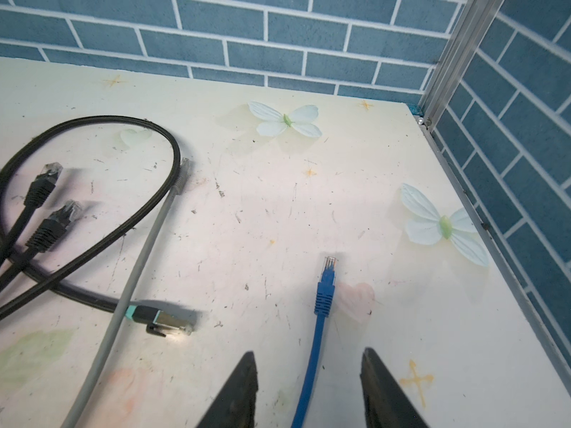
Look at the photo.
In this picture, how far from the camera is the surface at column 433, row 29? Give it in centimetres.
roughly 36.2 centimetres
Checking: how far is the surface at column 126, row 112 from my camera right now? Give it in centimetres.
roughly 33.3 centimetres
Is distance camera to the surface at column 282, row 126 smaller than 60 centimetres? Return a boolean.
true
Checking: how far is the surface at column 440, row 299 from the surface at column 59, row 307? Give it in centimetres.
roughly 29.5 centimetres
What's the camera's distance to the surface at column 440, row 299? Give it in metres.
roughly 0.199 metres
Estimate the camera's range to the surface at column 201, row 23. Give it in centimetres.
roughly 37.7 centimetres
